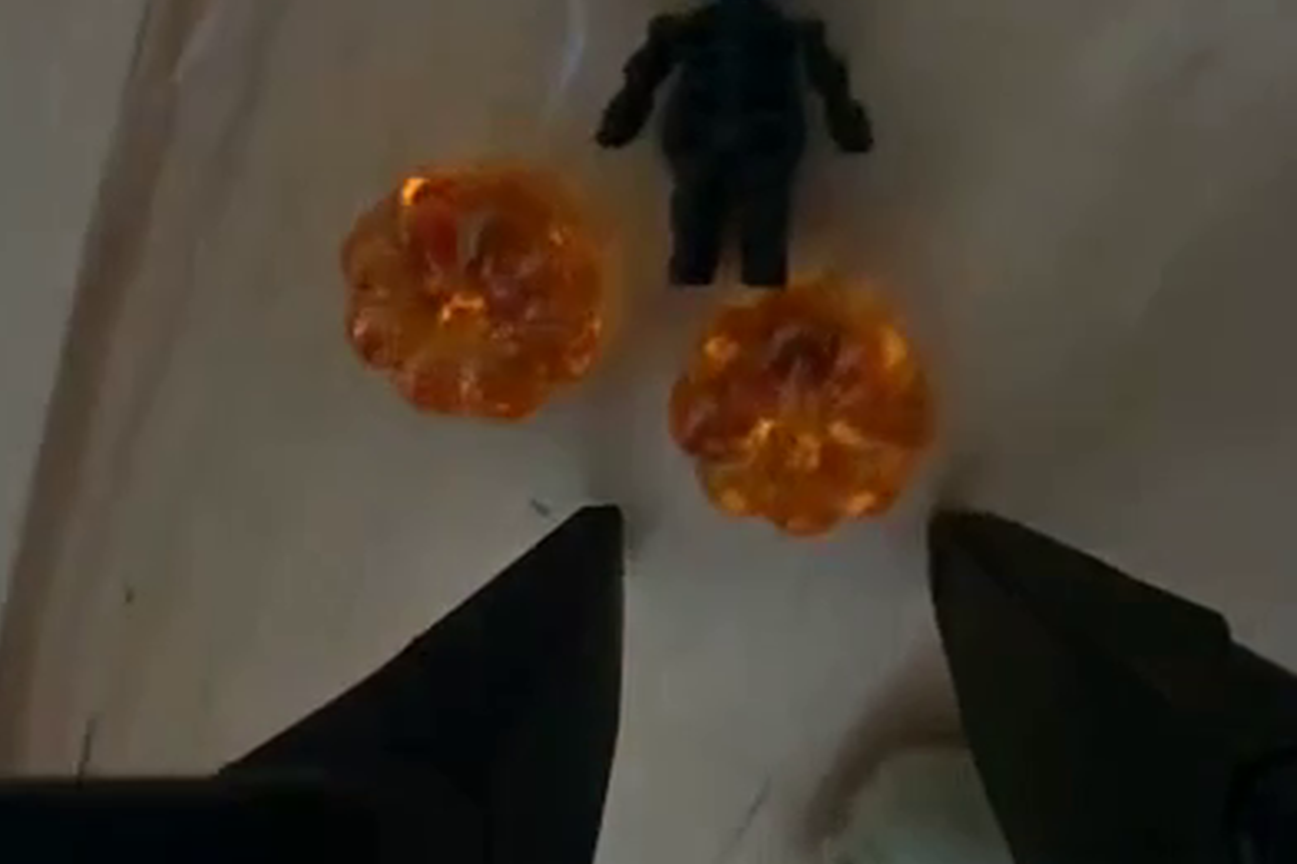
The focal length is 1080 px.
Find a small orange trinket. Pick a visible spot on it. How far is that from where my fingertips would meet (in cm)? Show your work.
Where the fingertips would meet: at (802, 549), depth ≈ 11.0 cm
Small orange trinket: at (802, 395), depth ≈ 9.8 cm
Forward = object depth − fingertip depth = 9.8 − 11.0 = -1.2 cm
Right of the fingertips ≈ -0.1 cm
Down from the fingertips ≈ -1.6 cm
Distance = √(forward² + right² + down²) = √((-1.2)² + (-0.1)² + (-1.6)²) = 2.0 cm
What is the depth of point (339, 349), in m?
0.10
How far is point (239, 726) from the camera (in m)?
0.12
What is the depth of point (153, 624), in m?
0.12
